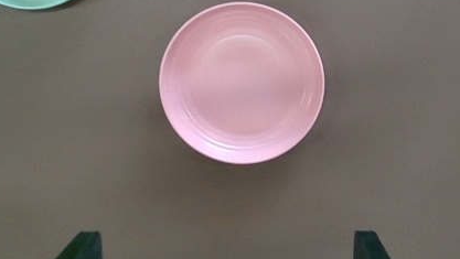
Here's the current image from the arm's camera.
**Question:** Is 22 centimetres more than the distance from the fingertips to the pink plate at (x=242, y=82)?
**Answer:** No.

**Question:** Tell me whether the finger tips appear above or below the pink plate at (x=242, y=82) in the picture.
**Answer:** Below.

